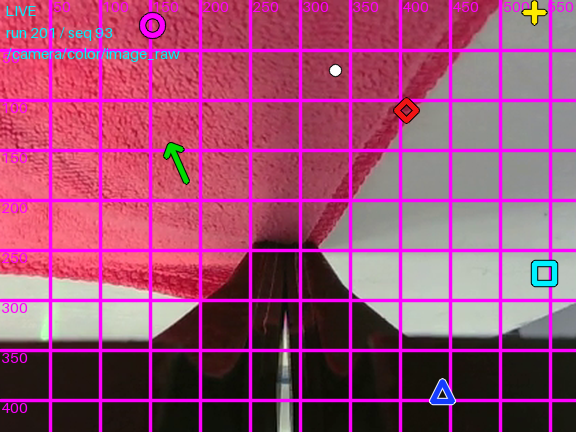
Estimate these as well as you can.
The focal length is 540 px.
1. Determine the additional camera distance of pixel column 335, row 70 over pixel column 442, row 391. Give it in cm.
4.9
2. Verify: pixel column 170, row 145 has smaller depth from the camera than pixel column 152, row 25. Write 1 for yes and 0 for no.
0
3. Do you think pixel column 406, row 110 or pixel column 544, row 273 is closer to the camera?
pixel column 406, row 110
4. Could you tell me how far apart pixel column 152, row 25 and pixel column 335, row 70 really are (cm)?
2.7
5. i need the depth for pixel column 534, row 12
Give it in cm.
7.3
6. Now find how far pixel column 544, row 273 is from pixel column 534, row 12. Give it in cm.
13.0
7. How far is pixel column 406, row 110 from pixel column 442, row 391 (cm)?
6.6
